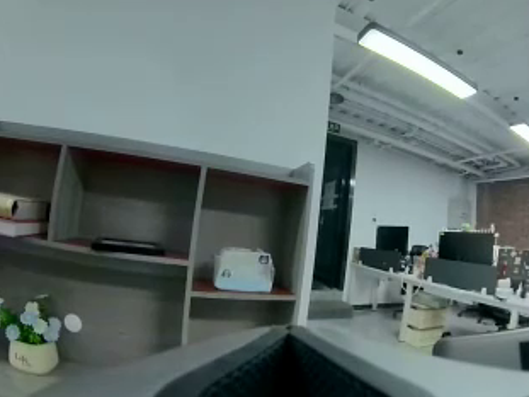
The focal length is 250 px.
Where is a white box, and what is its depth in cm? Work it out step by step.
Position in the image: (247, 270)
Edges: (215, 267), (275, 273)
Span in pixels = √((275 - 215)² + (273 - 267)²) = 60 px
True span ≈ 13.7 cm
Depth = focal length × true span / span in pixels = 250 × 13.7 / 60 = 57.1 cm
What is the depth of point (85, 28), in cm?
51.7
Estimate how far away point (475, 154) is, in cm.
398.2
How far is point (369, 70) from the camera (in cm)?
246.2
